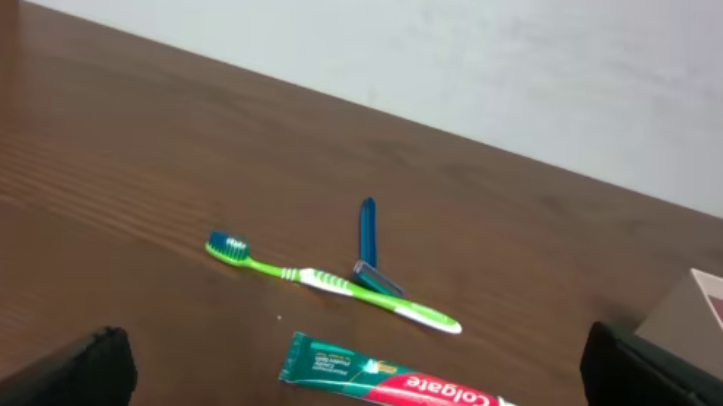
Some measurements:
From where this photo was taken, how far away is the green toothbrush at (330, 281)?
Answer:
~33.2 cm
Which is farther away in this picture, the pale wall at (462, 5) or the blue razor at (367, 241)?
Answer:
The pale wall
From where the camera stands, is the Colgate toothpaste tube at (405, 384) or the spot at (545, 121) closer?
Answer:
The Colgate toothpaste tube at (405, 384)
Which object, the spot at (679, 215) or the spot at (402, 180), has more distance to the camera?
Answer:
The spot at (679, 215)
Depth estimate for the spot at (674, 361), please.
Answer:
~7.7 cm
